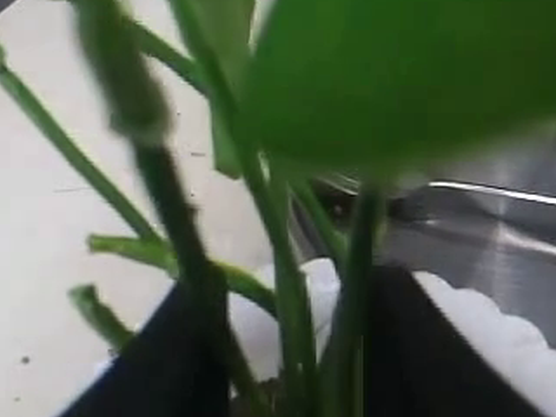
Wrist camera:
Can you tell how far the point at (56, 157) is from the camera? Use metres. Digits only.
0.428
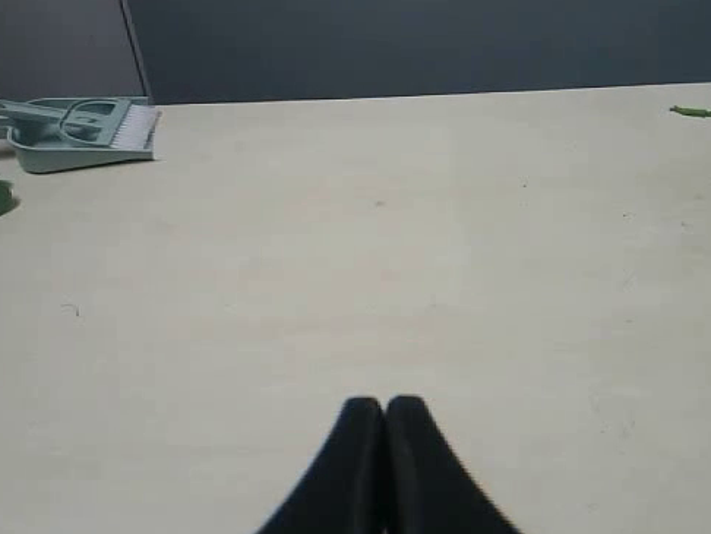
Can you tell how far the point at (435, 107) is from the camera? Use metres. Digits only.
0.650
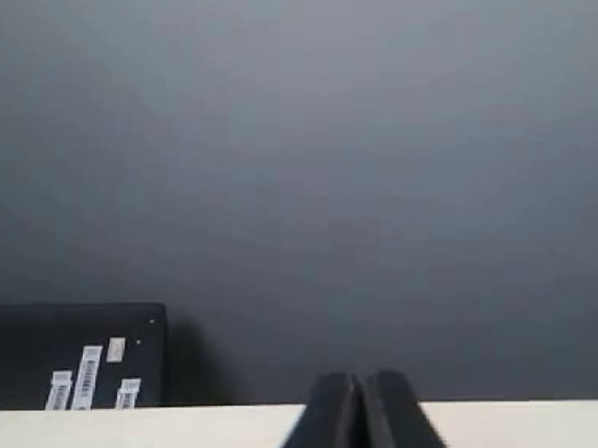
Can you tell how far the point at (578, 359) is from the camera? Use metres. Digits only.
0.928
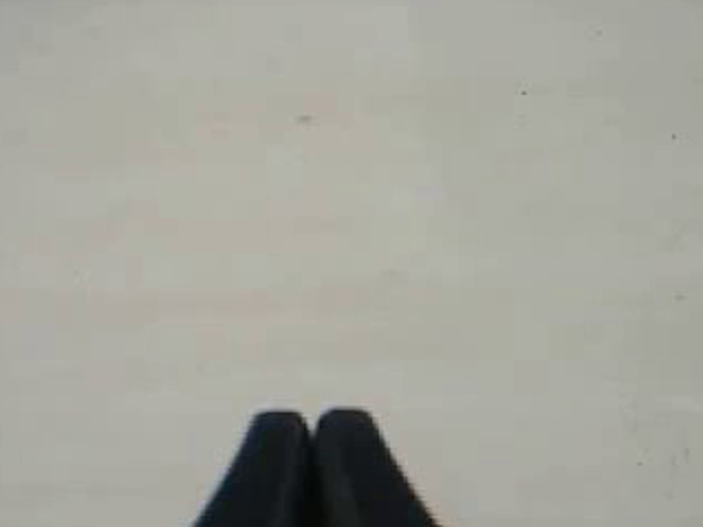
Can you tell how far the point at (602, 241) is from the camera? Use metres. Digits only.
0.433
